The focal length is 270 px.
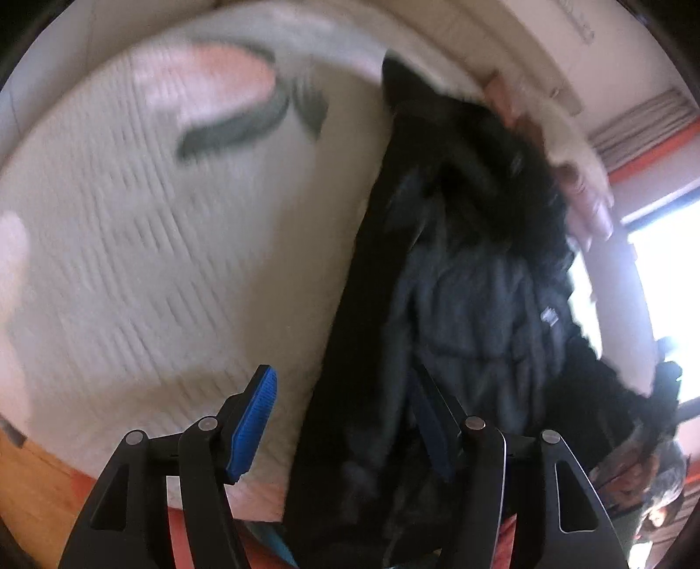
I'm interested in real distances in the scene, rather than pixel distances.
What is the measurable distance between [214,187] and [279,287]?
0.262 feet

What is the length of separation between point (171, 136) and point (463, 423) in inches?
9.47

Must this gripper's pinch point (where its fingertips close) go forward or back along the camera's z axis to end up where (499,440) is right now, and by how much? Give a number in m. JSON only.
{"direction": "back", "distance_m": 0.071}

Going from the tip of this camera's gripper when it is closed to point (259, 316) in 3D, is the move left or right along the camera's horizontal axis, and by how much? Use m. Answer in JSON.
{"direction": "left", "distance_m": 0.048}

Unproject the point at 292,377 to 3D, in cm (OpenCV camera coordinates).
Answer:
(-3.0, 4.5, 14.7)

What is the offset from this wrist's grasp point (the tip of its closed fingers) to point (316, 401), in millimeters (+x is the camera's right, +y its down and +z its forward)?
(-16, 24, 14)

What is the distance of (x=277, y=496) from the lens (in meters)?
0.121

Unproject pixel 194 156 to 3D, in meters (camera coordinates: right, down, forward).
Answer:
(-0.105, -0.098, 0.147)

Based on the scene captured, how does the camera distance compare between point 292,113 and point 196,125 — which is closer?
point 196,125

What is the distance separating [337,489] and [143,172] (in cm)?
22.6

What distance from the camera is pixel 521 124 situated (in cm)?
91.3

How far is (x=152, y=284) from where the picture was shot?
0.118 m

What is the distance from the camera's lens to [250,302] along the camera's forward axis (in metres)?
0.145

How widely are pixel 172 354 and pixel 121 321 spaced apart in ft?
0.113

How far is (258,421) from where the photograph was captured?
87mm

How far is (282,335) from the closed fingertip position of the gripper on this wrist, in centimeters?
4.3

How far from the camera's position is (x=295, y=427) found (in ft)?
0.457

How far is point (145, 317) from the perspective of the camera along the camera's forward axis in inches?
4.40

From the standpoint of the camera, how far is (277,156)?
18.2 cm

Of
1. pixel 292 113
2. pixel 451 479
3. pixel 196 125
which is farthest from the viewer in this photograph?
pixel 292 113

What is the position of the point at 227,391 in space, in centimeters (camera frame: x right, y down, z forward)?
(-6.1, 4.8, 12.5)

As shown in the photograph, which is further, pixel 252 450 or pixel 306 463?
pixel 306 463

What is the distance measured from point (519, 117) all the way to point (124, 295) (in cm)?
157.0

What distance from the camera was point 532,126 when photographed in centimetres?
84.9

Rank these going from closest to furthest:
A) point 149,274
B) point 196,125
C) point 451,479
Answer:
point 451,479 < point 149,274 < point 196,125

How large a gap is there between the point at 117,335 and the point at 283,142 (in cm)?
18.2
